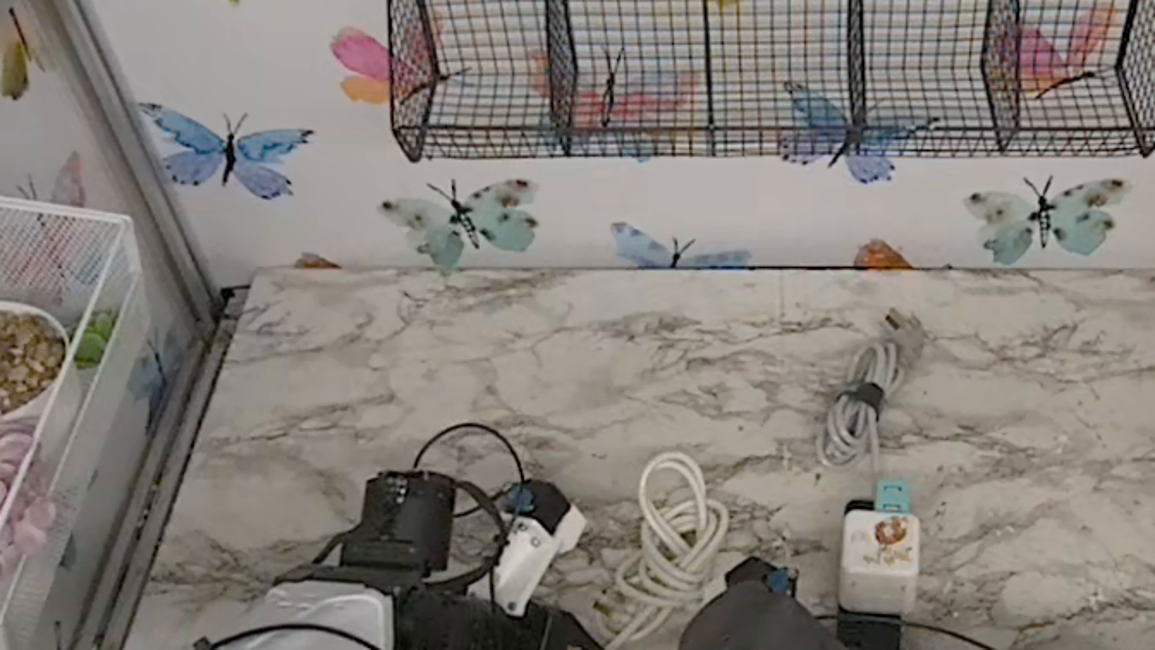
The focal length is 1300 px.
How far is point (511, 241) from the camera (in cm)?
125.3
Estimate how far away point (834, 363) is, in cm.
117.6
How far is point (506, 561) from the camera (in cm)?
86.6
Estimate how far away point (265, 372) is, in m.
1.185
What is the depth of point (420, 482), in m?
0.797
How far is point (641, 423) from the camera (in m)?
1.136
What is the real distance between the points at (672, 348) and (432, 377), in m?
0.219
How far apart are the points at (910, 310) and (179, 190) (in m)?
0.675
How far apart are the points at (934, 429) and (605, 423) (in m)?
0.288
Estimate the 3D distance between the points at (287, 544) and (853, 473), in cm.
47.0
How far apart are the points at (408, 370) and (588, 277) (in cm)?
19.6
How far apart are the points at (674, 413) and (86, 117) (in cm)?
54.0
